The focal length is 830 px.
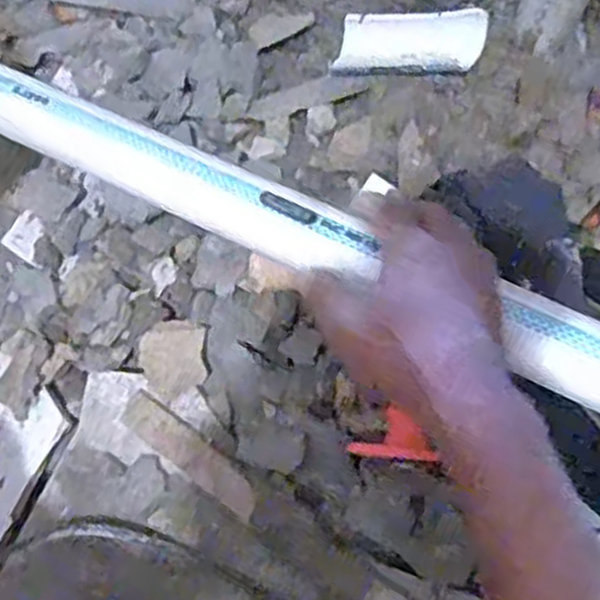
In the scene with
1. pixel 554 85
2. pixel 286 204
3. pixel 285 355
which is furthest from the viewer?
pixel 554 85

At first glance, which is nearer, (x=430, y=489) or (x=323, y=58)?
(x=430, y=489)

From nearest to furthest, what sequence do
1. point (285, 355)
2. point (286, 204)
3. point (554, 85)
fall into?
point (286, 204), point (285, 355), point (554, 85)

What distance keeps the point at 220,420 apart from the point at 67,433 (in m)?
0.120

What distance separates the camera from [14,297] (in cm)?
63.7

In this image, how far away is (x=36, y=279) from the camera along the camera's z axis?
24.91 inches

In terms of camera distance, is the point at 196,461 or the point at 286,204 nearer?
the point at 286,204

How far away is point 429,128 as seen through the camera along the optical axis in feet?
2.134

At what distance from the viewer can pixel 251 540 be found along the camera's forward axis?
56.9 centimetres

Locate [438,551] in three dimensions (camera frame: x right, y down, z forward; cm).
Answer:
(9.2, 16.7, 55.4)

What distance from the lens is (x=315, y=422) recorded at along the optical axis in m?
0.566

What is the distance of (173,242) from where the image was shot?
604mm

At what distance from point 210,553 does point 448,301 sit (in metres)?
0.276

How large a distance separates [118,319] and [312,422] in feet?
0.527

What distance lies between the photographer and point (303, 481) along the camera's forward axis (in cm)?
56.5

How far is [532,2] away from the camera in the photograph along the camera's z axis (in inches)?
24.24

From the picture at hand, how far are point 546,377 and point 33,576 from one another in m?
0.378

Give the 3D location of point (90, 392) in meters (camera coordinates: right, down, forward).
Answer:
(-0.152, 0.067, 0.601)

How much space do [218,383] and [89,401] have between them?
9.8 cm

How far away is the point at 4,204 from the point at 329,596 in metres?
0.400

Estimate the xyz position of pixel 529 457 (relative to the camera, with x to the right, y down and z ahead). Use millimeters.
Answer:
(149, 102, 540)

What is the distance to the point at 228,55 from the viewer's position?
2.247ft
